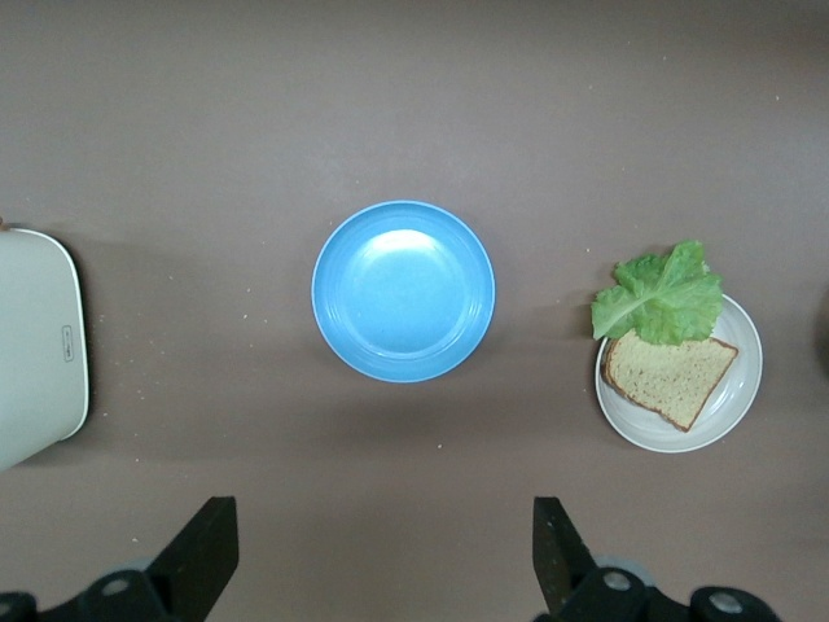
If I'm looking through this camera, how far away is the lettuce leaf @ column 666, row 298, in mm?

546mm.

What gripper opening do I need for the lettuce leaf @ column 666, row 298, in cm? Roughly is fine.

10cm.

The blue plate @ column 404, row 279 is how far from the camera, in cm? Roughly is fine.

56cm.

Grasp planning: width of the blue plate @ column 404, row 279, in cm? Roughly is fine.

20cm.

